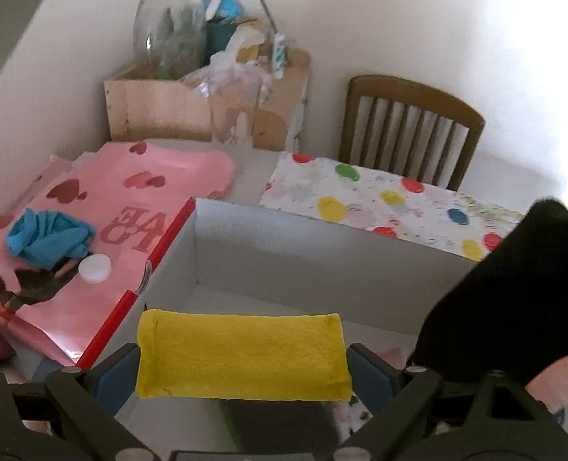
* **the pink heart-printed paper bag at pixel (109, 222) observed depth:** 407 mm
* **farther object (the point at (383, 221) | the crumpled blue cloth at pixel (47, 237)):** the point at (383, 221)
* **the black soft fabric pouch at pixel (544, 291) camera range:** 122 mm
